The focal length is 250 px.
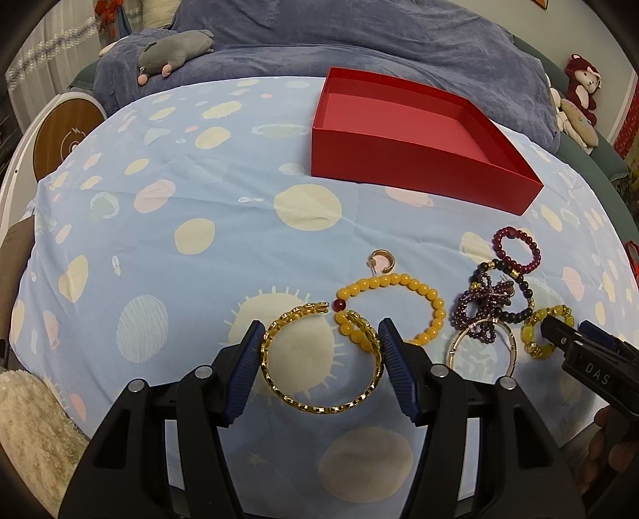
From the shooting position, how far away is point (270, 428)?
104 mm

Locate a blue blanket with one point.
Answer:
(359, 31)

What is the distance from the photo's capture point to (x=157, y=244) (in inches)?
6.36

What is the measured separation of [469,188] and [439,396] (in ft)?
0.65

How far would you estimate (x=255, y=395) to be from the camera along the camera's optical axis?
0.372ft

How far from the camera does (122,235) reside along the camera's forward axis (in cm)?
16.4

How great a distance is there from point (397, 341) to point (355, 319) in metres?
0.04

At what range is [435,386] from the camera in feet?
0.22

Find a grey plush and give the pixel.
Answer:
(172, 50)

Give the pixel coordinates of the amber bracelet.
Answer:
[393,305]

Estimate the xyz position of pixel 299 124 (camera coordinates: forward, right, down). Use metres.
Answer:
(0.265, -0.025, -0.163)

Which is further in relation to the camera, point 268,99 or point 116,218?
point 268,99

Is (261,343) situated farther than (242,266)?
No

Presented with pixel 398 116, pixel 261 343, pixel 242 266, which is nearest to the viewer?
pixel 261 343

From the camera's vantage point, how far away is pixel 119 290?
0.450ft

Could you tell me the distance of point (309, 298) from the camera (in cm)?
14.7

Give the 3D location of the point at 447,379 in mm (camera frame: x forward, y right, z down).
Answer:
(68, 43, 40)

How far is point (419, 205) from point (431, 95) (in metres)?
0.27

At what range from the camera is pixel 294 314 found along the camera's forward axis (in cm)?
13.4

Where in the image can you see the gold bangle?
(319, 361)

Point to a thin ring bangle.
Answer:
(483, 351)

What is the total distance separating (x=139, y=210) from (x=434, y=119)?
418 mm

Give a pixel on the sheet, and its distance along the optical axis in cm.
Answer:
[159,248], 16.0 cm
